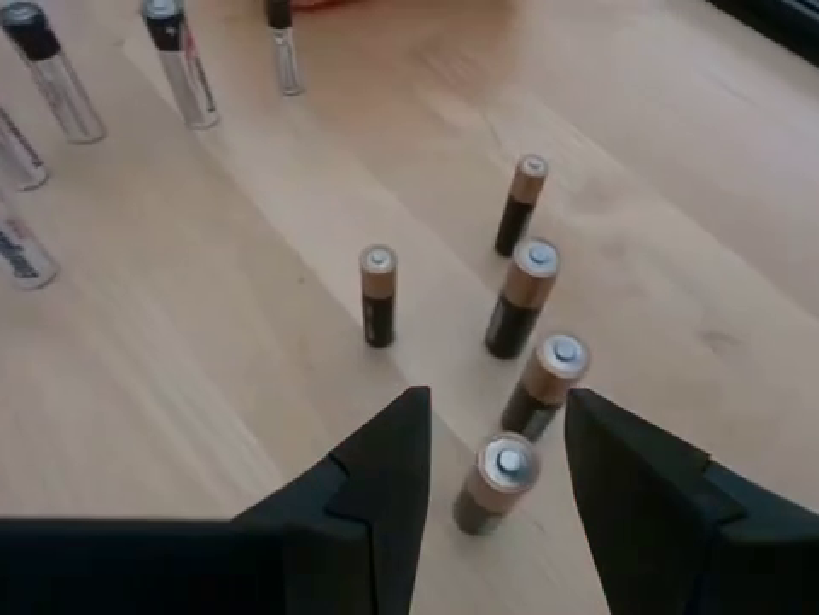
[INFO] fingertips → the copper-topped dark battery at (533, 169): 9 centimetres.
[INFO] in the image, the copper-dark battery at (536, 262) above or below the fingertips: Above.
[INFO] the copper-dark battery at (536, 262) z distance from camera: 15 centimetres.
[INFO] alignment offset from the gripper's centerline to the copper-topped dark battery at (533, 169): 2 centimetres to the right; 4 centimetres up.
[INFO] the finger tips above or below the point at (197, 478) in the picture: Above.
